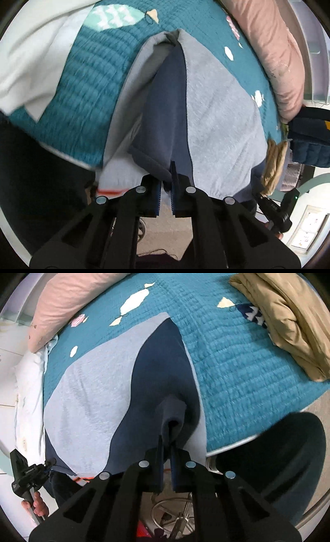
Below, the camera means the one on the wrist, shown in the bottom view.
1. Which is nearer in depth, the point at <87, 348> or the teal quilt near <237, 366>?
the teal quilt near <237, 366>
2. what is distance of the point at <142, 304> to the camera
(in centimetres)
21.1 cm
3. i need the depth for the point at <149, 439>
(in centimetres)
18.3 cm
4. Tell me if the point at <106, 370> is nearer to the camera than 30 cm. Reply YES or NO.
YES
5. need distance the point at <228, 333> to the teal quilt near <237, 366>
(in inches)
2.1 in
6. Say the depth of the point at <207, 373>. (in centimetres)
16.0 cm
